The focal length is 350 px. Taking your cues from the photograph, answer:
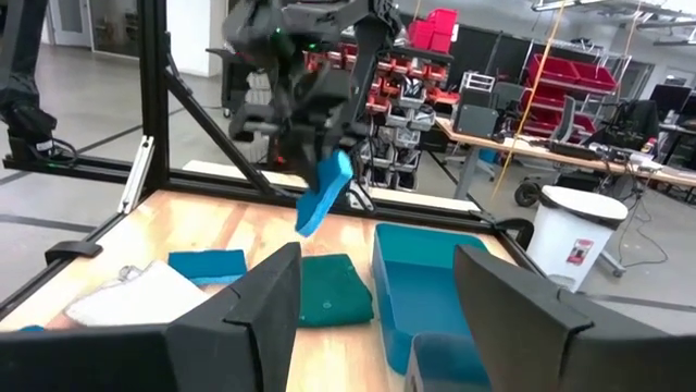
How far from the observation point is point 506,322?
0.079m

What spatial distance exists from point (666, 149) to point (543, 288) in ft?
19.843

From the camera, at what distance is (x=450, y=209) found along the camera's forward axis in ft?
2.757

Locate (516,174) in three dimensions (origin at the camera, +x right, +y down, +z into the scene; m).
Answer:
(1.942, -0.272, 4.092)

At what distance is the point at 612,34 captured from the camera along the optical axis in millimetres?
4570

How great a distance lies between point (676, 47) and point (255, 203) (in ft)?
19.779

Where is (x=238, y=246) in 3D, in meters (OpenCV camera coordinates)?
(-0.182, 0.080, 0.576)

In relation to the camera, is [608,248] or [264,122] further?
[608,248]

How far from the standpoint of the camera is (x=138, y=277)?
1.441 ft

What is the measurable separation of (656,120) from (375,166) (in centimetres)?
245.9

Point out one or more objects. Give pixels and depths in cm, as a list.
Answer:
- sponge (326, 195): 41.0 cm

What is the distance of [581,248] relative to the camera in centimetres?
201.0

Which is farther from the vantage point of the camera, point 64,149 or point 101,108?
point 101,108

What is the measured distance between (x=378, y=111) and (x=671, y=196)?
4.857 metres

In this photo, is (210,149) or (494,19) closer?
(210,149)

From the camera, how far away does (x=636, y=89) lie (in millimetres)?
4660

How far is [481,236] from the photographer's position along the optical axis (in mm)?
769

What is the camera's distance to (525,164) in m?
4.376
